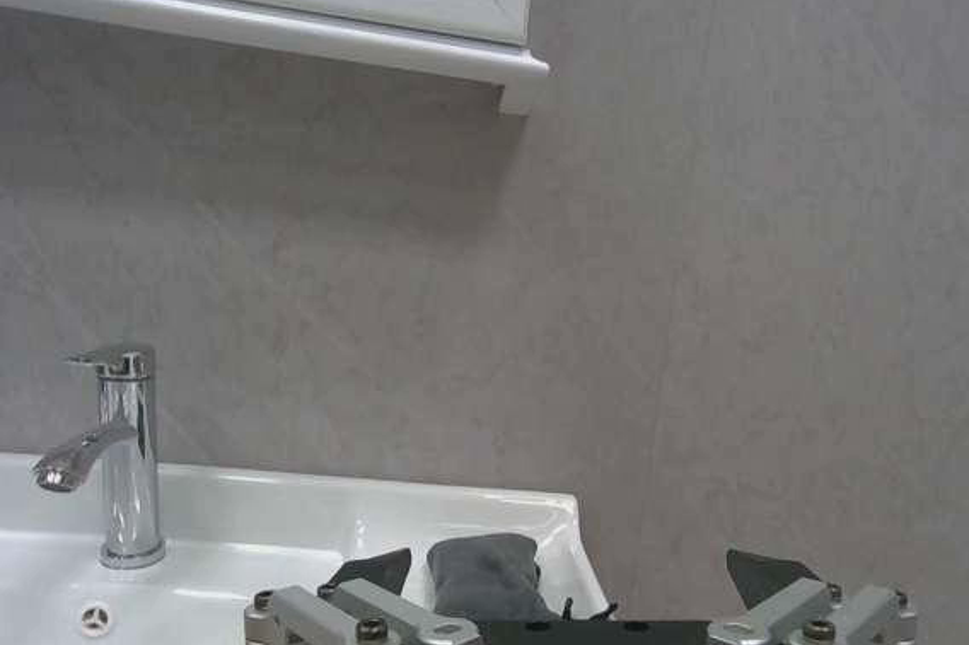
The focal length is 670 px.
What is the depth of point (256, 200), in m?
0.607
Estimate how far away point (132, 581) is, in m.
0.555
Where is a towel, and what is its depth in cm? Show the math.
Location: (485, 577)
Endpoints: (430, 580), (540, 577)
Apparent size = √((540 - 430)² + (580 - 577)²) = 110 px
Real size ≈ 9.0 cm
Depth = focal length · real size / apparent size = 670 · 9.0 / 110 = 54.8 cm
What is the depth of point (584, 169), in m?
0.639
